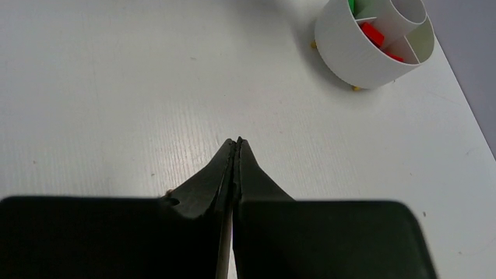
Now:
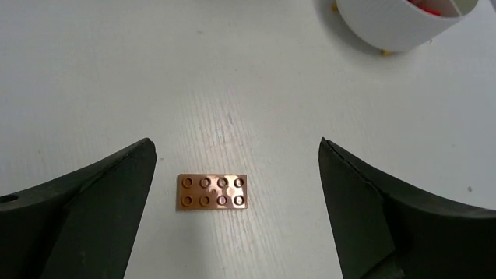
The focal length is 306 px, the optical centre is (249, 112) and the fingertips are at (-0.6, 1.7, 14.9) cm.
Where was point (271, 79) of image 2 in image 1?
[256, 105]
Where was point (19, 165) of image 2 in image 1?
[13, 174]
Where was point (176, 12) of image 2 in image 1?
[173, 38]
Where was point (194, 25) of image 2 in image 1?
[188, 51]
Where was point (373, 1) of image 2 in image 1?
[348, 43]
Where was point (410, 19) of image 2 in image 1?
[378, 62]
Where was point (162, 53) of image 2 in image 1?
[158, 75]
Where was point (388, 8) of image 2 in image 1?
[360, 51]
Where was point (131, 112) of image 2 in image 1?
[126, 128]
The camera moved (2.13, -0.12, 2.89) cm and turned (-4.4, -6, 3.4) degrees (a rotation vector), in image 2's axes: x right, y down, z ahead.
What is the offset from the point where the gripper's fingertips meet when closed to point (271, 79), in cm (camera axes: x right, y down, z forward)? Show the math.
In image 1: (256, 105)
Lens distortion: small
With the camera's turn undone = (256, 105) rotated by (4.4, 6, -3.4) degrees = (287, 80)
Parallax in x = 287 − 271 = 16 px
Pixels from centre = 287 − 249 = 38 px
Depth = (focal length × move right − pixels from centre × move ahead) ÷ parallax = (306 × 2.13 − 38 × 2.89) ÷ 16 = (651.78 − 109.82) ÷ 16 = 541.96 ÷ 16 = 33.9 cm
Right of the camera = (x − centre x) × depth ÷ focal length = (271 − 249) × 33.9 ÷ 306 = 2.4 cm
Down from the camera = (y − centre y) × depth ÷ focal length = (79 − 112) × 33.9 ÷ 306 = -3.7 cm
Offset = (right, down, depth) − fingertips = (2.4, -3.7, 33.9) − (-0.6, 1.7, 14.9) = (3.0, -5.4, 19.0) cm
If I closed now, would that point be between the fingertips? no
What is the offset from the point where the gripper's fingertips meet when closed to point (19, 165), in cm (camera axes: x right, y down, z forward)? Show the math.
In image 1: (13, 174)
Lens distortion: small
With the camera's turn undone = (13, 174) rotated by (4.4, 6, -3.4) degrees = (66, 158)
Parallax in x = 66 − 19 = 47 px
Pixels from centre = 66 − 249 = -183 px
Depth = (focal length × move right − pixels from centre × move ahead) ÷ parallax = (306 × 2.13 − (-183) × 2.89) ÷ 47 = (651.78 − (-528.87)) ÷ 47 = 1180.65 ÷ 47 = 25.1 cm
Right of the camera ≈ -19.2 cm
Down from the camera ≈ 4.4 cm
Offset = (right, down, depth) − fingertips = (-19.2, 4.4, 25.1) − (-0.6, 1.7, 14.9) = (-18.6, 2.7, 10.2) cm
If I closed now, would that point be between the fingertips? no
